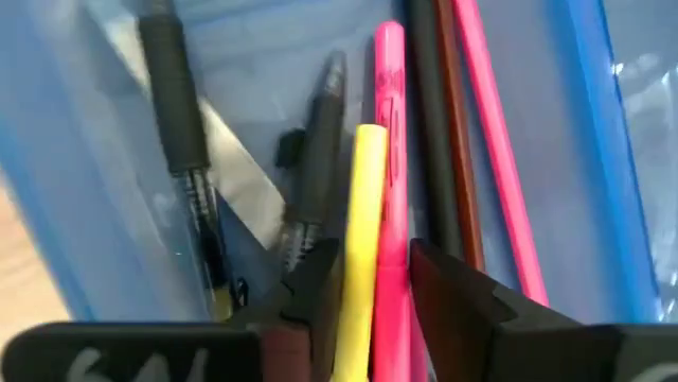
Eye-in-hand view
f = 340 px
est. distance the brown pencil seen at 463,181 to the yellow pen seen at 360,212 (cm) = 3.6
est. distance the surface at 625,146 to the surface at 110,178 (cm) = 18.1
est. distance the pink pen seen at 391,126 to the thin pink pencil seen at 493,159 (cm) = 4.3
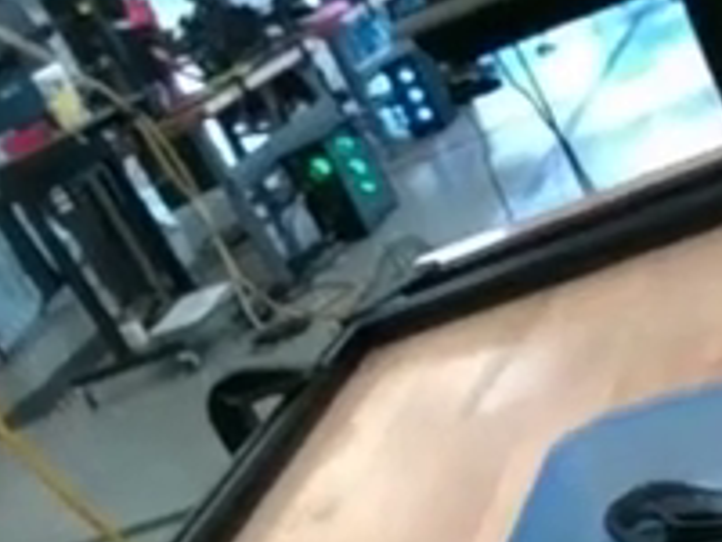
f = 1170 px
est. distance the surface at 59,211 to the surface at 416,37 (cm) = 330.7
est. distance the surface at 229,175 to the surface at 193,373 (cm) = 71.6
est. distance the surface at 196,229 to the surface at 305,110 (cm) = 61.3
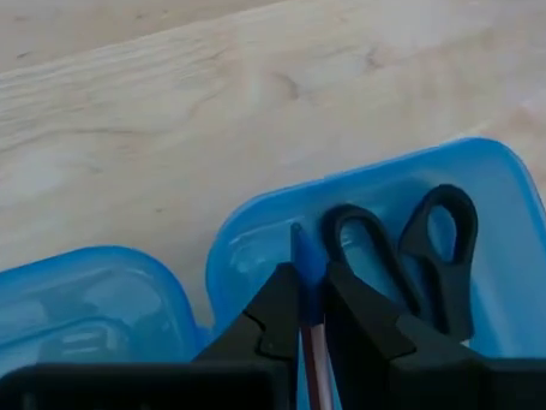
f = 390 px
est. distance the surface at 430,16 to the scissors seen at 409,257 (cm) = 18.9
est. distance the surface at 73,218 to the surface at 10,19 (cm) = 9.7
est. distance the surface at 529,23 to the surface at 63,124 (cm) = 36.1
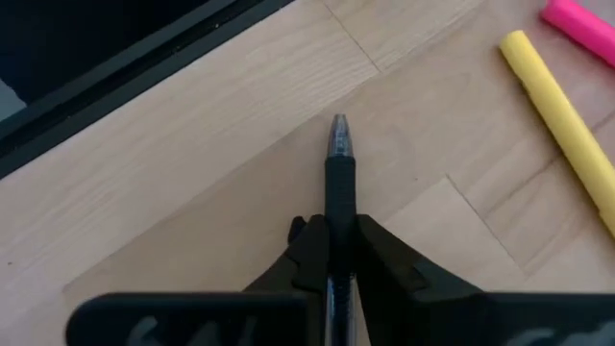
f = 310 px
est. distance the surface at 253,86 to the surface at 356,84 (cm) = 3.9
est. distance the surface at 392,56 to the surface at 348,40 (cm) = 1.8
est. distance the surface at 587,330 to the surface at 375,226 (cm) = 5.9
